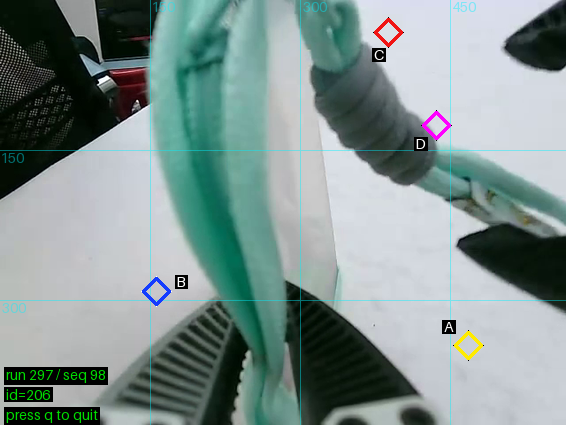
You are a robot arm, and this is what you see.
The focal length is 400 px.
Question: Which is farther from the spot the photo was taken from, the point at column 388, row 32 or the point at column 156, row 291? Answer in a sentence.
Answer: As for the point at column 388, row 32 and the point at column 156, row 291, the farther away is the point at column 388, row 32.

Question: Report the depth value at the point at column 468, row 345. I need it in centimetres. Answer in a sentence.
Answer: The picture puts the point at column 468, row 345 at a depth of 22.6 cm.

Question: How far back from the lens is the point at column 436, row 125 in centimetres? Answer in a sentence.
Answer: The point at column 436, row 125 has a depth from the camera of 33.6 cm.

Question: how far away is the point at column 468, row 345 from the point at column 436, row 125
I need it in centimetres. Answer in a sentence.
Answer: The actual distance between the point at column 436, row 125 and the point at column 468, row 345 is close to 18.6 cm.

